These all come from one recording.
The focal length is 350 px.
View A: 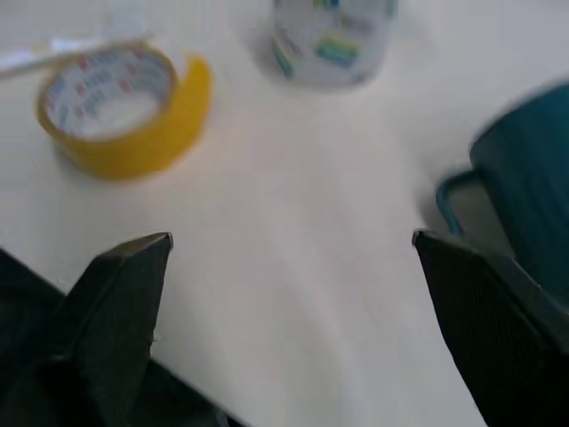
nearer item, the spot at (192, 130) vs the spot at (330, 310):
the spot at (330, 310)
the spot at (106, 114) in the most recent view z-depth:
9.3 inches
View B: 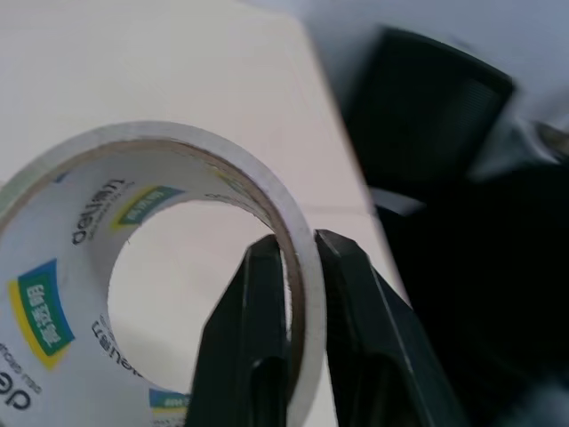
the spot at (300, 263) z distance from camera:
2.9 inches
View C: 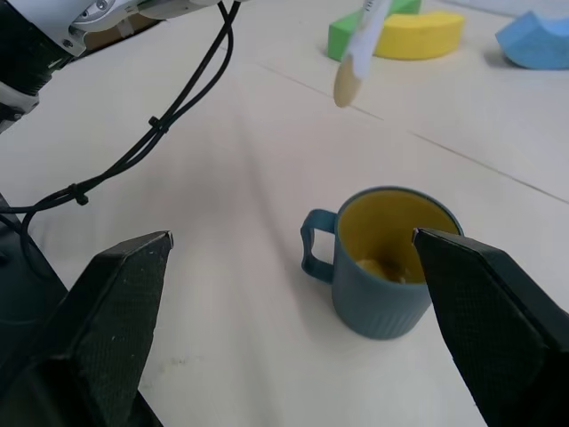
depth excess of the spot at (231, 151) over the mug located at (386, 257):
5.9 inches
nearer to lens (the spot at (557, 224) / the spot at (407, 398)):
the spot at (407, 398)
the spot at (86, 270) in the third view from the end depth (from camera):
2.9 inches
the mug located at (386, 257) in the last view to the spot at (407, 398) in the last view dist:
3.8 inches
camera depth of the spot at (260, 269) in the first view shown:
7.8 inches
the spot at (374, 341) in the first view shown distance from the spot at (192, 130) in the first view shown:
6.6 inches
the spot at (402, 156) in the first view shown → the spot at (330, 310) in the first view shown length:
4.3 inches
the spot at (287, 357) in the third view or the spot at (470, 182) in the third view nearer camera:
the spot at (287, 357) in the third view
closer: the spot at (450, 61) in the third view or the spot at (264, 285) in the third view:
the spot at (264, 285) in the third view
